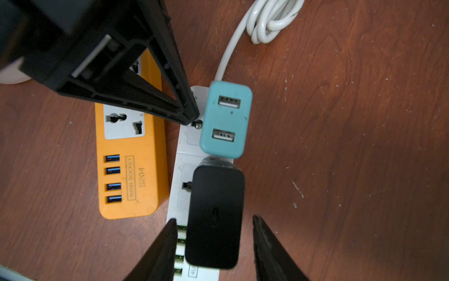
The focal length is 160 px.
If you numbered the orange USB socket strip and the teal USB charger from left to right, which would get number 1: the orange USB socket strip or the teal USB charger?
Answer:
the orange USB socket strip
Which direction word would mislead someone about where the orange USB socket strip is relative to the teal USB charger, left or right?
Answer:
right
